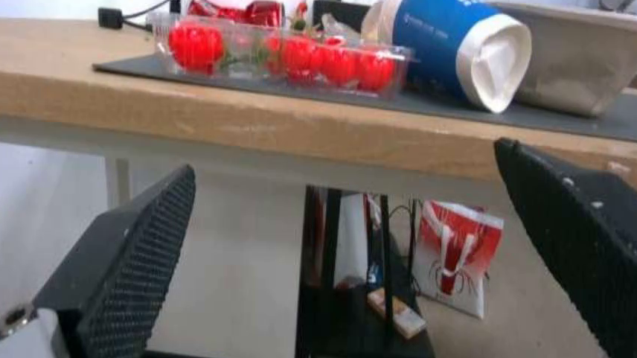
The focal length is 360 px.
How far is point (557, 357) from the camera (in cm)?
124.4
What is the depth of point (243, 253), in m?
0.94
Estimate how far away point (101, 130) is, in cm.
22.5
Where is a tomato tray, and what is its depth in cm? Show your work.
Location: (193, 45)
Opposite edges: (154, 40), (405, 72)
Size in the image = √((405 - 154)² + (72 - 40)²) = 253 px
True size ≈ 17.6 cm
Depth = focal length × true size / size in the image = 360 × 17.6 / 253 = 25.0 cm
